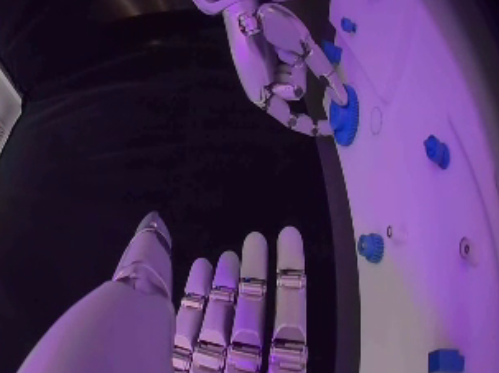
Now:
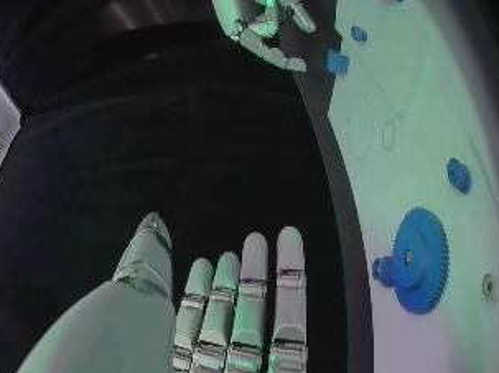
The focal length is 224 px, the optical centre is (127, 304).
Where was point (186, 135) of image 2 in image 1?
[188, 125]
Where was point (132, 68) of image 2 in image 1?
[135, 55]
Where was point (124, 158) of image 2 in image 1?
[125, 146]
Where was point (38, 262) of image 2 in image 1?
[40, 246]
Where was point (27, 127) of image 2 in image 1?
[28, 112]
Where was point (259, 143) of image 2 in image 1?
[259, 135]
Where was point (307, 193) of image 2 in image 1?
[305, 186]
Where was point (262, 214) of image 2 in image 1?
[261, 207]
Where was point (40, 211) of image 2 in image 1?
[41, 196]
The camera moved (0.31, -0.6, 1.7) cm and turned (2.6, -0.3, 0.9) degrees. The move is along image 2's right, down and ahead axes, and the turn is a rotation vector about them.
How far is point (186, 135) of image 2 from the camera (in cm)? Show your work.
Match in image 1: (188, 125)
Lens distortion: too large to triangulate
Depth by eye: about 75.9 cm
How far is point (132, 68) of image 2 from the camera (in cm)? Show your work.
Match in image 1: (135, 55)
Lens distortion: too large to triangulate
Depth by eye: about 105.7 cm
